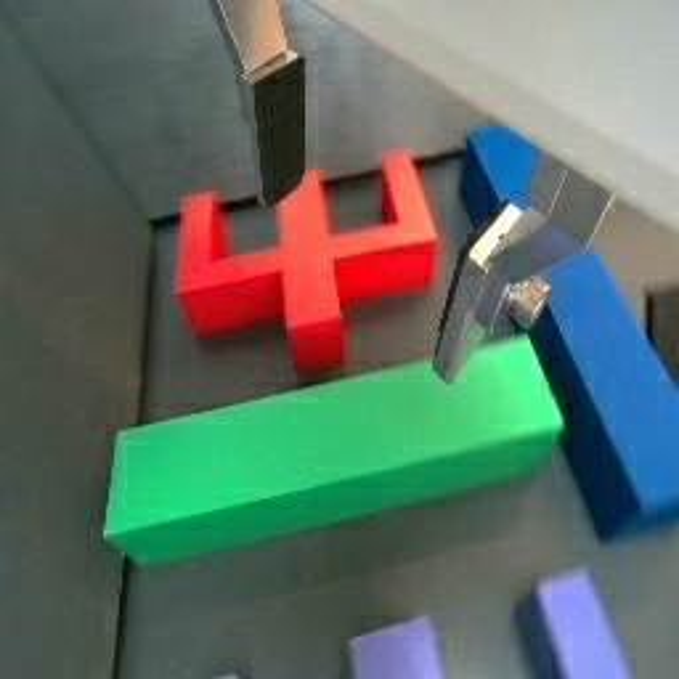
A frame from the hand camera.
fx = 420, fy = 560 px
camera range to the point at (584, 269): 0.216 m.
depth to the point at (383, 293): 0.267 m.
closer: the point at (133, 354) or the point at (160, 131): The point at (133, 354).
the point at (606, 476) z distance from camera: 0.180 m.
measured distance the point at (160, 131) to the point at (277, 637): 0.263 m.
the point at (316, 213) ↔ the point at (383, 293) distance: 0.057 m.
